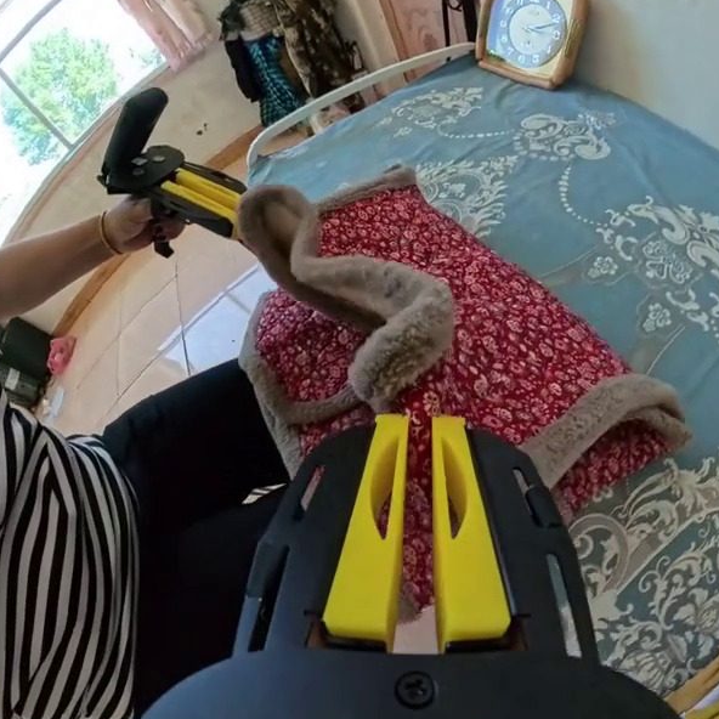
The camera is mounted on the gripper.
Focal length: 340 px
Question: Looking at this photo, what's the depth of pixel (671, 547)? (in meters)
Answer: About 0.199 m.

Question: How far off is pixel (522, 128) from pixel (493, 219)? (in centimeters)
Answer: That's roughly 30.9 cm.

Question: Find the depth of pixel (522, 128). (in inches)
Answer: 22.6 in, roughly.

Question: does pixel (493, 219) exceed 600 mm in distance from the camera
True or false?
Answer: False

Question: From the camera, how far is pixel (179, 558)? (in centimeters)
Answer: Estimated at 29.0 cm.

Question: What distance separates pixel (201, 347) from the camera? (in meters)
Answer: Around 1.481 m.

